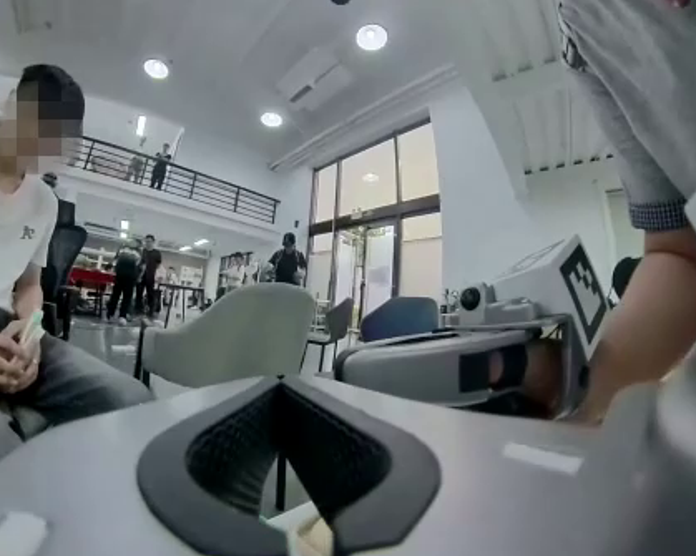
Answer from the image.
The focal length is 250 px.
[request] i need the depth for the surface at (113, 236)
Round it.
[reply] About 4.2m.
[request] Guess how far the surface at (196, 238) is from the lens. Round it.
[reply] About 5.8m.
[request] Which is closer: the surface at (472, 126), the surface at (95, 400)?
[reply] The surface at (95, 400).
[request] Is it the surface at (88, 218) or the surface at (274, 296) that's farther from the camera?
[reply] The surface at (88, 218).
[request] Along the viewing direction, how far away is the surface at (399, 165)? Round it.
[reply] About 5.0m.
